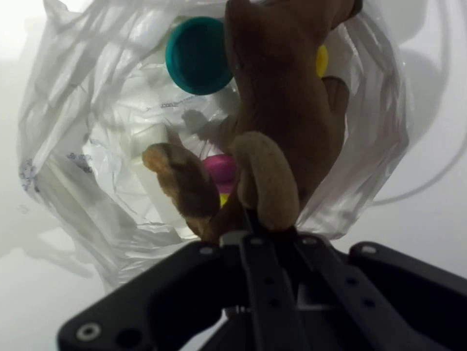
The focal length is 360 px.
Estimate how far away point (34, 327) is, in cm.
44.0
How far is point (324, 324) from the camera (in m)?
0.09
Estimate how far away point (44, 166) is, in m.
0.28
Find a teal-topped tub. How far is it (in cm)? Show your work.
Position in the image: (199, 56)
Opposite edges: (189, 18), (203, 95)
Apparent size = √((203 - 189)² + (95 - 18)²) = 78 px
Actual size ≈ 4.9 cm
Depth = focal length × actual size / apparent size = 360 × 4.9 / 78 = 22.6 cm
